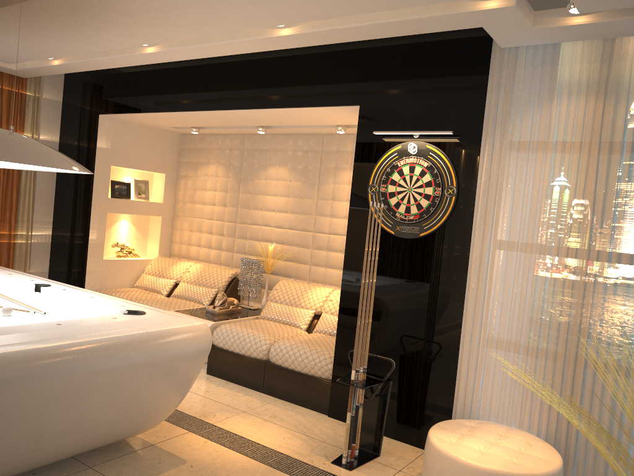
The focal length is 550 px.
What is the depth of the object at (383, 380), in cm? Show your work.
Opposite edges: (350, 350), (373, 397)
True span ≈ 33.3 cm
Span in pixels = sqrt((373 - 350)^2 + (397 - 350)^2) = 52 px
Distance = focal length * true span / span in pixels = 550 * 33.3 / 52 = 352.2 cm
